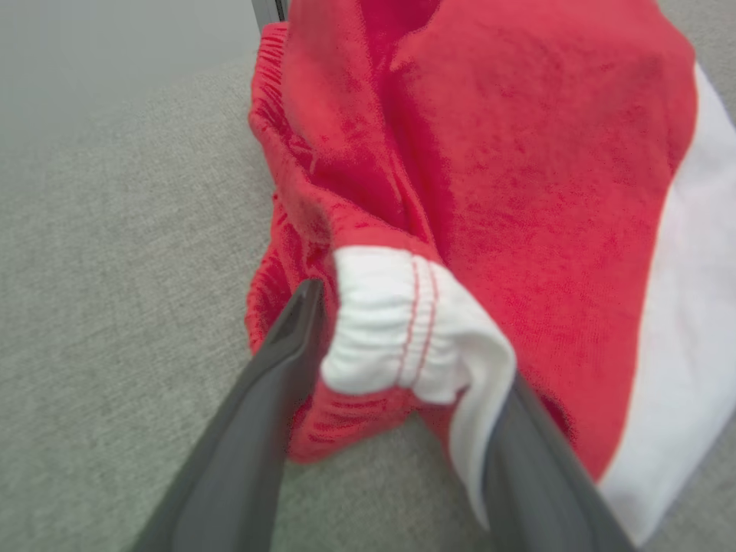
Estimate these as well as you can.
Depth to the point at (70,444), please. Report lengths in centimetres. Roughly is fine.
Its depth is about 10 cm.
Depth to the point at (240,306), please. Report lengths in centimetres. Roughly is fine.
Its depth is about 11 cm.
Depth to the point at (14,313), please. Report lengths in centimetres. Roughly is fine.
Its depth is about 12 cm.
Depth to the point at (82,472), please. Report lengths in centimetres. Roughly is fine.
Its depth is about 9 cm.
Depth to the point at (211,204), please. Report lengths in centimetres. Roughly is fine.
Its depth is about 14 cm.
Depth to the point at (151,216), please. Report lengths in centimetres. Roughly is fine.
Its depth is about 14 cm.
